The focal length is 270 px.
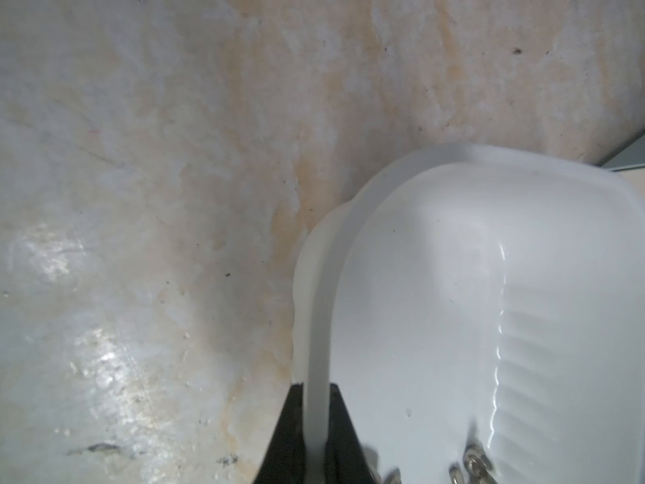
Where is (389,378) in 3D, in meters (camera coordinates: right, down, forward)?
(0.036, 0.068, 0.145)

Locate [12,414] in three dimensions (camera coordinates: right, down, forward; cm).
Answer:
(-11.6, 6.1, 10.0)

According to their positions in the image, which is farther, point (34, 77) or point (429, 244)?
point (429, 244)

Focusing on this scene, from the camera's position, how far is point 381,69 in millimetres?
141

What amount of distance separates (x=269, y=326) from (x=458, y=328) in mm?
110

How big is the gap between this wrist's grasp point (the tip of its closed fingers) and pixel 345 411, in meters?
0.019

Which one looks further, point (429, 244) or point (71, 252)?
point (429, 244)

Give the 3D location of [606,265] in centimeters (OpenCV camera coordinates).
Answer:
(13.4, 1.0, 12.7)

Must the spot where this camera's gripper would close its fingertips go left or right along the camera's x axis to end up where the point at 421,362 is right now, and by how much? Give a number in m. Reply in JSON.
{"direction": "right", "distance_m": 0.056}

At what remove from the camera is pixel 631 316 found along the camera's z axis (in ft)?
0.411

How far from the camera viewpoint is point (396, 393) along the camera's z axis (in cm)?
14.7

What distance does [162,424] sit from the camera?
11.7cm

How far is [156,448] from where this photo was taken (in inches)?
4.58

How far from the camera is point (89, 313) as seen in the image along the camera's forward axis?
106 mm

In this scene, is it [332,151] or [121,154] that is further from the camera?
[332,151]

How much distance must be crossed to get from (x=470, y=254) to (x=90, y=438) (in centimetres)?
19.7

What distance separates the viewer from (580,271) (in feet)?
0.447

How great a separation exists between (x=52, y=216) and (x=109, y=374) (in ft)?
0.202

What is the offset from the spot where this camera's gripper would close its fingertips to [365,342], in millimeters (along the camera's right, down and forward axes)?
(22, -3, 42)

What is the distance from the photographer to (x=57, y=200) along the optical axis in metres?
0.101

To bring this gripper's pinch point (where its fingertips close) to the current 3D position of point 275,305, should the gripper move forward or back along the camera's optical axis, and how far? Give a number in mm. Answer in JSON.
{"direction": "forward", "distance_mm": 34}

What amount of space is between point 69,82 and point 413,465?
237 mm

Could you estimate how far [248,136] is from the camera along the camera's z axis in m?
0.121

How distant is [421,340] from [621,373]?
3.60 inches

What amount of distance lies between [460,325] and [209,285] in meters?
0.141
